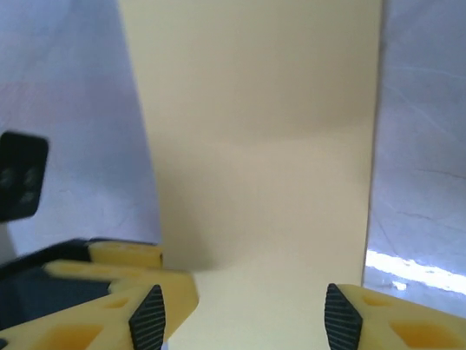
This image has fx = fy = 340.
Determine the left-right offset of the paper located at column 252, row 128 from the fingertips.
Right 0.4cm
how far forward must the claw go to be level with the paper located at column 252, row 128
A. 39.8cm
B. 18.2cm
C. 8.3cm
D. 87.2cm
C. 8.3cm
